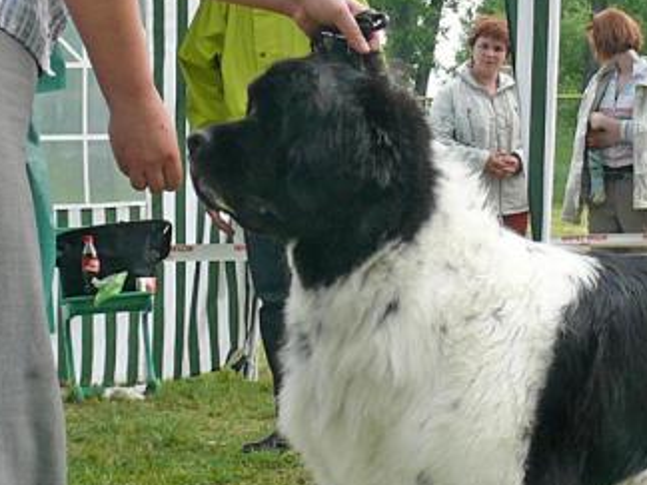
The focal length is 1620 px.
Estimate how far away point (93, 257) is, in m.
8.914
